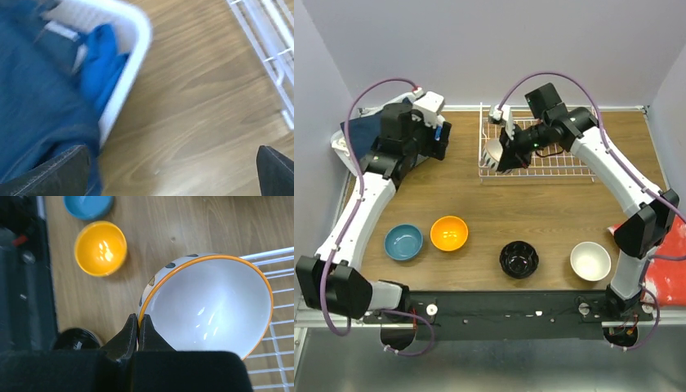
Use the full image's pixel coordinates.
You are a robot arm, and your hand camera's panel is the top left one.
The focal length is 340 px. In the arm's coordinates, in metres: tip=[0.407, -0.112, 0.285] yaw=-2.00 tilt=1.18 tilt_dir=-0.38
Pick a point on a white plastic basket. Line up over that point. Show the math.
White plastic basket: at (134, 21)
Spot straight below the gripper: (208, 193)
Error right in the image ~ -0.067 m
Error up in the image ~ 0.167 m
Image right, in the arm's axes = (cos(yaw), sin(yaw)) = (cos(-2.00), sin(-2.00)) = (-0.416, -0.909)
Image up, in the arm's axes = (-sin(yaw), cos(yaw)) = (0.909, -0.416)
Move = error right * image right + error up * image up = -0.067 * (-0.416, -0.909) + 0.167 * (0.909, -0.416) = (0.180, -0.009) m
Goal = tip + move = (0.407, -0.112) + (0.180, -0.009) = (0.587, -0.121) m
Length of the move = sqrt(0.180**2 + (-0.009)**2) = 0.180 m
Lined up to begin with (within 0.02 m)? 0.180 >= 0.02, so no
